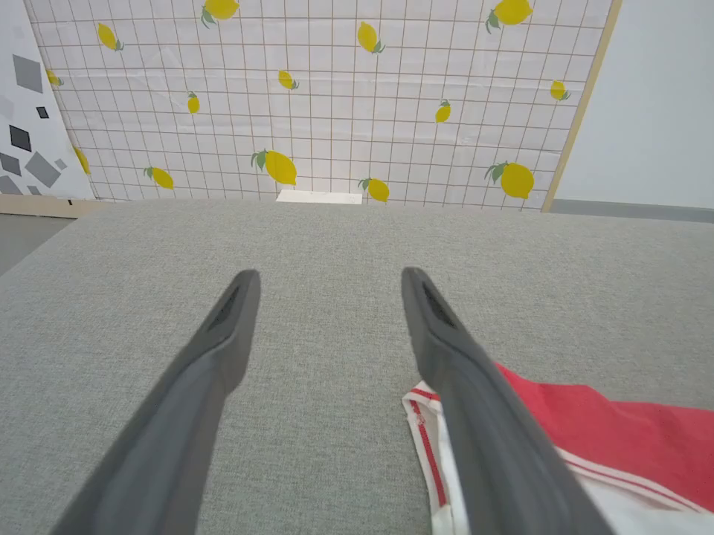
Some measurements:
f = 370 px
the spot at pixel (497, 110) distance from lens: 813 mm.
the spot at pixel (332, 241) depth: 353 mm.
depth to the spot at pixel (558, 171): 892 mm.
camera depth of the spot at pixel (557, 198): 1095 mm.
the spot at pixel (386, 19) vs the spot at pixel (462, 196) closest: The spot at pixel (386, 19).
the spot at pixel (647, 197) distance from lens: 1090 mm.
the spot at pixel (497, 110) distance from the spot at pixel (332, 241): 652 mm.
